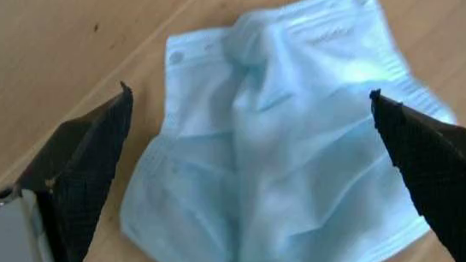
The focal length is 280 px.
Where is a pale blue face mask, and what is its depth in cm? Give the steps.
Pixel: (285, 153)
Endpoints: (124, 197), (443, 103)
Size in the image = √((443 - 124)² + (197 - 103)²) = 333 px
Actual size ≈ 15.6 cm
Distance from the camera = focal length × actual size / size in the image = 280 × 15.6 / 333 = 13.1 cm
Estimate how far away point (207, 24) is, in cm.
15.5
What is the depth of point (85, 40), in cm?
16.1
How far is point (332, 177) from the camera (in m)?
0.12
